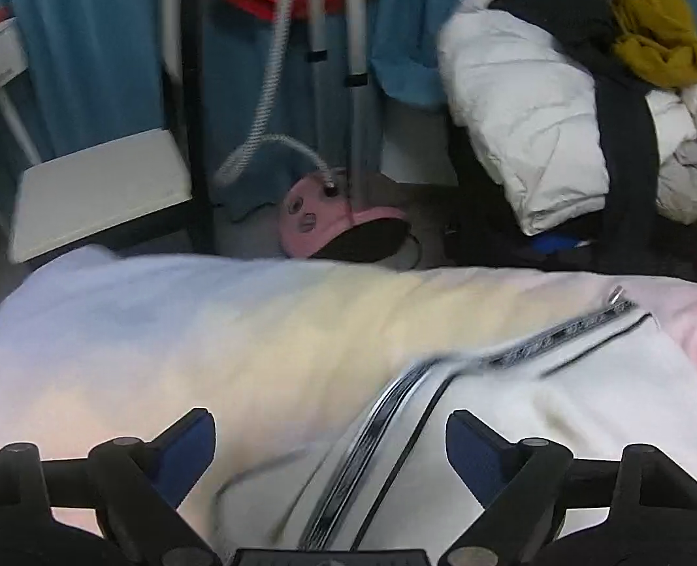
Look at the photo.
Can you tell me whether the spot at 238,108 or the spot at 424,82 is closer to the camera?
spot at 424,82
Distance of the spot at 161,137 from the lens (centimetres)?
101.7
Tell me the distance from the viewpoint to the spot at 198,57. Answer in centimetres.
75.8
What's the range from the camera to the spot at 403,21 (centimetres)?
104.6
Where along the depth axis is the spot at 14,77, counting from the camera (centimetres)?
113.6
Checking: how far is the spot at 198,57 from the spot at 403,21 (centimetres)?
53.4
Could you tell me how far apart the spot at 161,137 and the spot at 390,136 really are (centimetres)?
55.8
